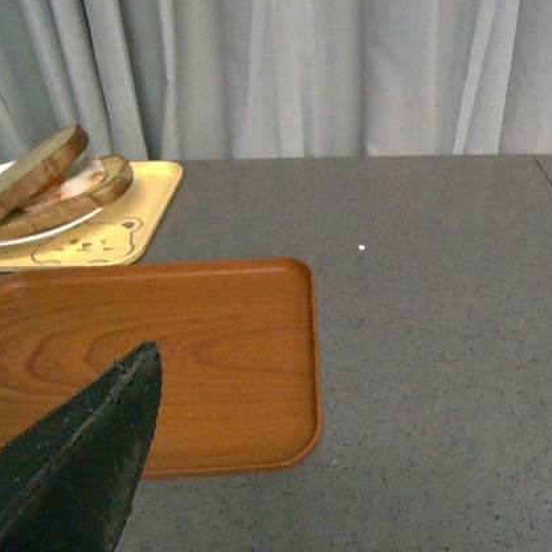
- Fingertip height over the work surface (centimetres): 24
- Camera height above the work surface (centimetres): 31
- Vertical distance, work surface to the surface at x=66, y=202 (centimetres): 5
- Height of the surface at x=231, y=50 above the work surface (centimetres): 15
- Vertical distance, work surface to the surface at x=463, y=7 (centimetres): 20
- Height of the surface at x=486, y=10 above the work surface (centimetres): 20
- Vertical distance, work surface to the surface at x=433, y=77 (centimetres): 12
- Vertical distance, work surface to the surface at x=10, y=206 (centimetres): 5
